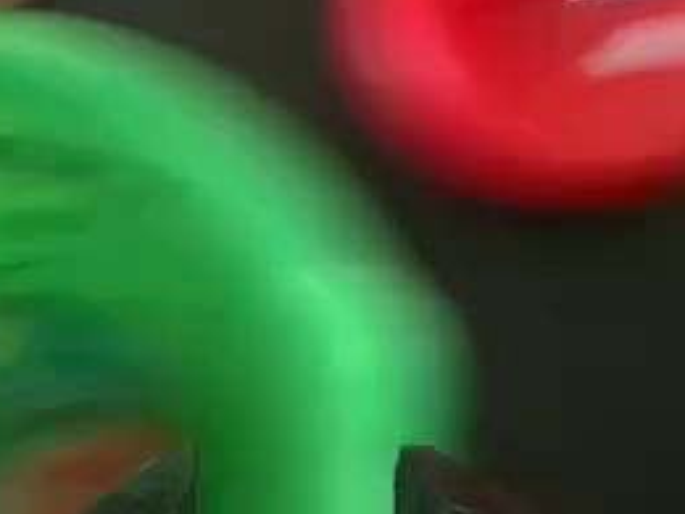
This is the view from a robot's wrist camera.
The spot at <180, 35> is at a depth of 31cm.
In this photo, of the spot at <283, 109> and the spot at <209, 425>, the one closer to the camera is the spot at <209, 425>.
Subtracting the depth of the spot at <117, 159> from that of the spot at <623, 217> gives 14cm.
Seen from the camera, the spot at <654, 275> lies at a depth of 31cm.
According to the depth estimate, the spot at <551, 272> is 30cm from the camera.
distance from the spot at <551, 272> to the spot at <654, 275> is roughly 4cm
